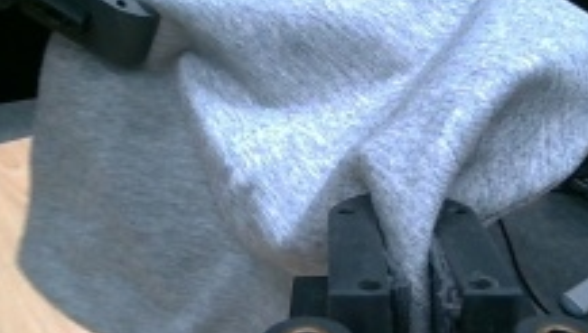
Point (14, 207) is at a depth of 52 centimetres.
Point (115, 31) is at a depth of 19 centimetres.
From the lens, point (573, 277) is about 147 centimetres away.
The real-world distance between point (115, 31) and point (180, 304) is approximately 9 centimetres.
